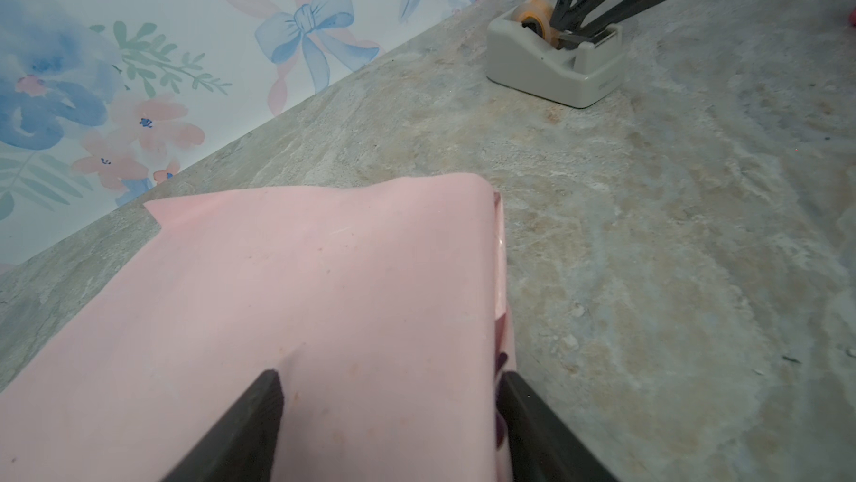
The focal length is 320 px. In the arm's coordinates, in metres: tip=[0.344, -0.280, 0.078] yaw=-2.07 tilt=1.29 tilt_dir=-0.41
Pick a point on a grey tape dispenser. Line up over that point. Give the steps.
Grey tape dispenser: at (551, 70)
Spot straight below the gripper: (390, 389)
Error right in the image ≈ 0.128 m
Error up in the image ≈ 0.233 m
Image right, in the arm's axes = (cos(yaw), sin(yaw)) = (cos(-2.07), sin(-2.07)) = (-0.479, -0.878)
Image up, in the arm's axes = (-sin(yaw), cos(yaw)) = (0.878, -0.479)
Move = error right * image right + error up * image up = 0.128 * (-0.479, -0.878) + 0.233 * (0.878, -0.479) = (0.143, -0.224) m
Target = tip + move = (0.344, -0.280) + (0.143, -0.224) = (0.487, -0.504) m
Distance to move = sqrt(0.143^2 + (-0.224)^2) = 0.266 m
Lined up before moving (within 0.02 m)? 0.266 >= 0.02, so no
